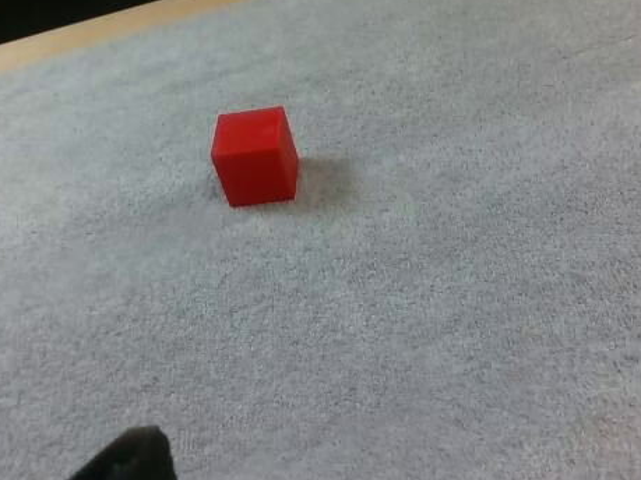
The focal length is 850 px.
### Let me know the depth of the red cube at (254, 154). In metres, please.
About 0.459 metres.

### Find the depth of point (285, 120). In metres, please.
About 0.482 metres.

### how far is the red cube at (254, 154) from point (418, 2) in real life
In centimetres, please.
Approximately 21.3 centimetres.

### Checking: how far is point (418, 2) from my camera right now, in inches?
23.5 inches or so.

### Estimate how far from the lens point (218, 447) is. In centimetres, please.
Roughly 37.5 centimetres from the viewpoint.

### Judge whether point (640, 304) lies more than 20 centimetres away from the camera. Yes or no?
Yes

